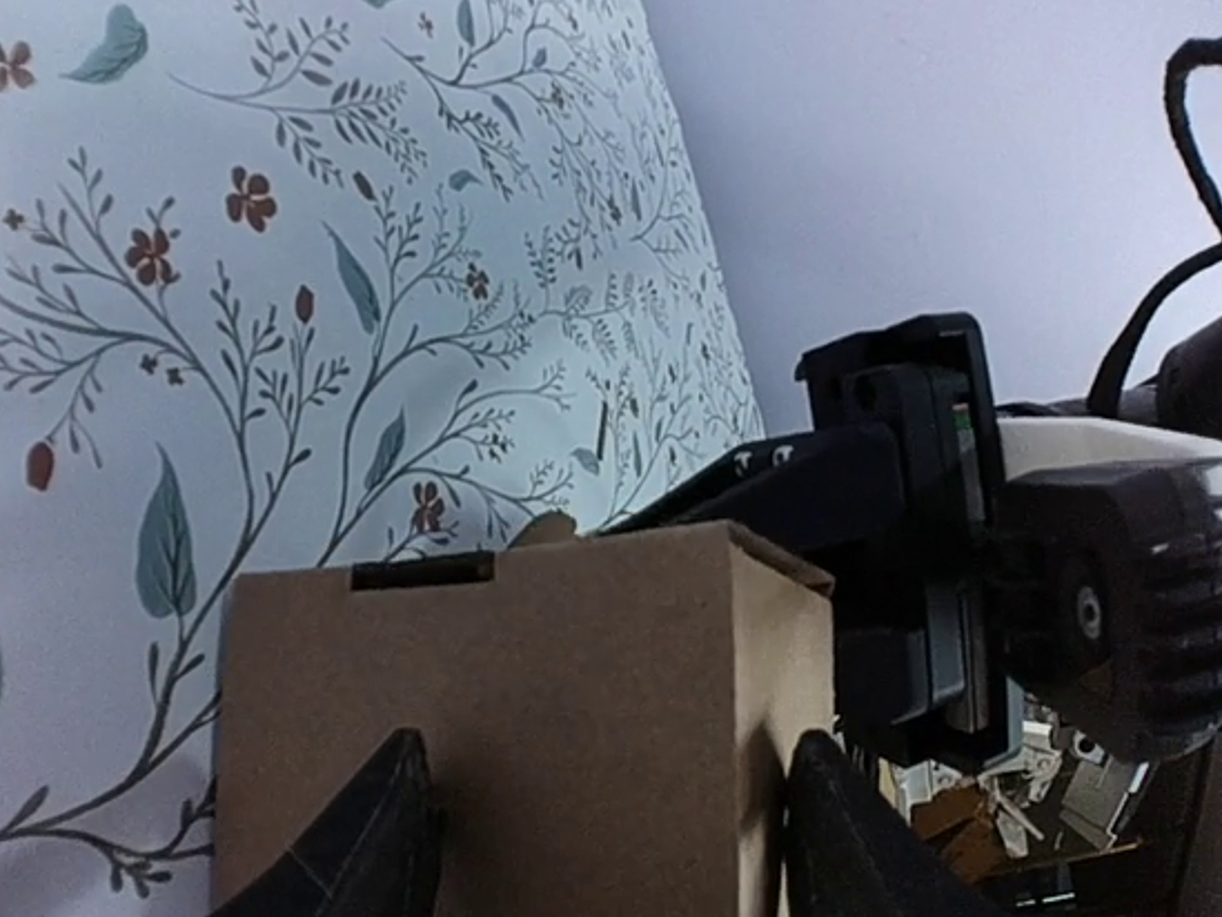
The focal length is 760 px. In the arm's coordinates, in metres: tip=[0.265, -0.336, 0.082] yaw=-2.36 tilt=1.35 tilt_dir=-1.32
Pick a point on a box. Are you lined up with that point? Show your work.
Box: at (611, 693)
Where the gripper would land if lowered vertically: (610, 772)
Error right in the image: about 0.000 m
Error up in the image: about 0.011 m
Image right, in the arm's axes = (cos(yaw), sin(yaw)) = (cos(-2.36), sin(-2.36)) = (-0.710, -0.704)
Image up, in the arm's axes = (-sin(yaw), cos(yaw)) = (0.704, -0.710)
Move = error right * image right + error up * image up = 0.000 * (-0.710, -0.704) + 0.011 * (0.704, -0.710) = (0.008, -0.008) m
Target = tip + move = (0.265, -0.336) + (0.008, -0.008) = (0.273, -0.344) m
Length of the move = sqrt(0.008^2 + (-0.008)^2) = 0.011 m
Lined up (within 0.02 m)? 0.011 < 0.02, so yes
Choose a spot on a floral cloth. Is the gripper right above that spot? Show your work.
Floral cloth: at (310, 259)
Where the gripper would land if lowered vertically: (610, 772)
Error right in the image: about -0.003 m
Error up in the image: about 0.117 m
Image right, in the arm's axes = (cos(yaw), sin(yaw)) = (cos(-2.36), sin(-2.36)) = (-0.710, -0.704)
Image up, in the arm's axes = (-sin(yaw), cos(yaw)) = (0.704, -0.710)
Move = error right * image right + error up * image up = -0.003 * (-0.710, -0.704) + 0.117 * (0.704, -0.710) = (0.084, -0.081) m
Target = tip + move = (0.265, -0.336) + (0.084, -0.081) = (0.349, -0.417) m
Length of the move = sqrt(0.084^2 + (-0.081)^2) = 0.117 m
Lined up (within 0.02 m)? 0.117 >= 0.02, so no
